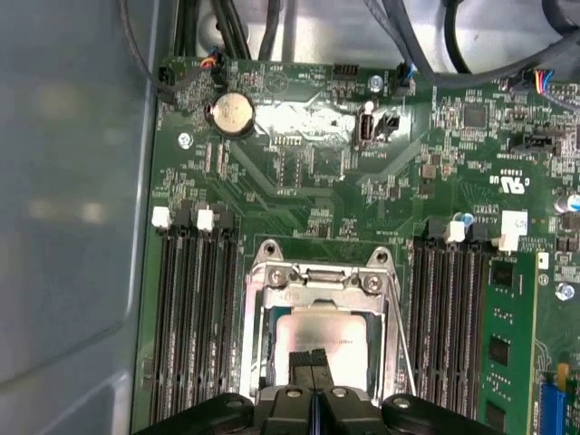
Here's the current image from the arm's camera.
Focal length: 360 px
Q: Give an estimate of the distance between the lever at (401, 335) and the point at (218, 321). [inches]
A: 3.5
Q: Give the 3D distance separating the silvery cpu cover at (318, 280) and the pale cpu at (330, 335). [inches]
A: 1.0
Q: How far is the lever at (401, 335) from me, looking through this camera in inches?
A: 6.9
